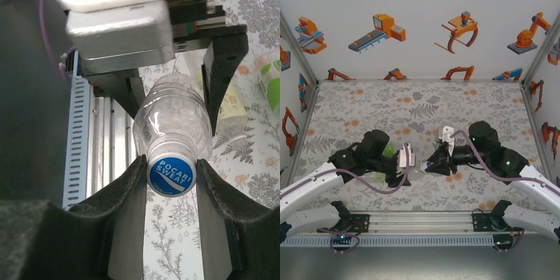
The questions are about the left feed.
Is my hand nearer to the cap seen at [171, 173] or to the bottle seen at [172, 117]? cap
